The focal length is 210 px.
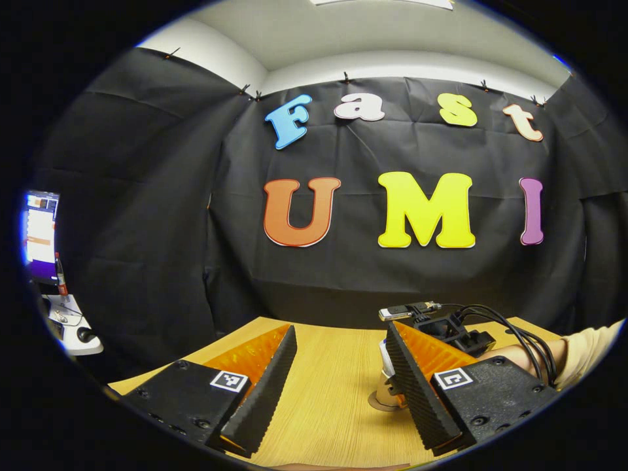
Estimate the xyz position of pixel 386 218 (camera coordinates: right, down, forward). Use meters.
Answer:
(0.233, -0.065, 0.641)

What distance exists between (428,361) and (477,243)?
2.163ft

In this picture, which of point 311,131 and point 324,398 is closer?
point 324,398

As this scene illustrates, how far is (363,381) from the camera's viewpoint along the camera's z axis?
33.4cm

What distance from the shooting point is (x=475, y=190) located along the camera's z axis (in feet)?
1.80

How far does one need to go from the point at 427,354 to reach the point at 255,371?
93mm

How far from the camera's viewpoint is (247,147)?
77.7cm

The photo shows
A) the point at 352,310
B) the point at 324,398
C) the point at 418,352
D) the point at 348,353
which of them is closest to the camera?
the point at 418,352

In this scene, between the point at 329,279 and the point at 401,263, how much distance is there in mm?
238

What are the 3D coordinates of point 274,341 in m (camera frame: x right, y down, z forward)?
(-0.028, 0.076, 0.118)

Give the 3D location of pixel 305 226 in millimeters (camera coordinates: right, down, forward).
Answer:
(-28, -34, 713)

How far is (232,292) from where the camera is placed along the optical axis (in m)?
0.74

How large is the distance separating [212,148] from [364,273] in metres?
0.79

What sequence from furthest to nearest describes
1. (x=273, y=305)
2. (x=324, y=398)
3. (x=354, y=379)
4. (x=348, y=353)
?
(x=273, y=305) → (x=348, y=353) → (x=354, y=379) → (x=324, y=398)

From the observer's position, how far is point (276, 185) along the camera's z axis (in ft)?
2.50

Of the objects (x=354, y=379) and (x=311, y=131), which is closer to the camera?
(x=354, y=379)

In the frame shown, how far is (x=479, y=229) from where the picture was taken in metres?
0.54

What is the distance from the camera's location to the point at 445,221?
57.8 cm

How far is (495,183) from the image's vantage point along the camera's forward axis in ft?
1.72

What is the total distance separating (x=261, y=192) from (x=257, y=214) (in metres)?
0.10

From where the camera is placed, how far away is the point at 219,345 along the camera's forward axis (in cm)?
46.7

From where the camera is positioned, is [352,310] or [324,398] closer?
[324,398]

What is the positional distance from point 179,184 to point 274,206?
37.1cm
